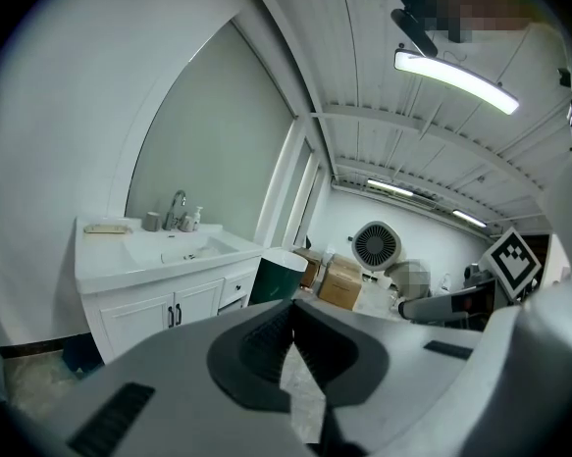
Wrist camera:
Operator: Say the depth of the surface at (266, 144).
A: 6 ft
B: 21 ft
C: 11 ft
Robot: A
Operator: What's the depth of the surface at (282, 163) in this frame?
A: 24 ft
B: 13 ft
C: 44 ft
D: 7 ft
Robot: D
Operator: How long would a straight line from the surface at (376, 279) to the surface at (238, 114) be?
A: 17 ft
B: 12 ft
Robot: A
Operator: Give an estimate of the distance between the surface at (282, 163) and the surface at (304, 202).
A: 2 ft
B: 1 ft
C: 4 ft
Robot: C
